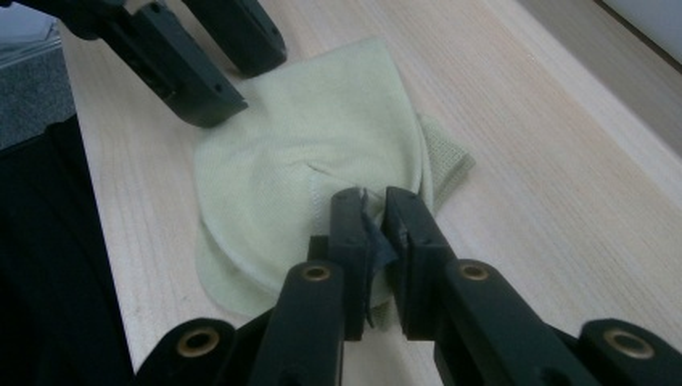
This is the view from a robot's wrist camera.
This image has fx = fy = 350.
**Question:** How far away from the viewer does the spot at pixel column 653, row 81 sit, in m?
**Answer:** 0.148

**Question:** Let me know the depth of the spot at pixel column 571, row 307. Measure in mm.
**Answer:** 114

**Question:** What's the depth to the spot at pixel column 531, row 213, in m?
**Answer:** 0.127

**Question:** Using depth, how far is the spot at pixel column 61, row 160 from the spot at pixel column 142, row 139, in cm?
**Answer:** 16.7

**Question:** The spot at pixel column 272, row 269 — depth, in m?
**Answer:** 0.103

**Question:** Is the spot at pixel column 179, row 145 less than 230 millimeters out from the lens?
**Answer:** yes

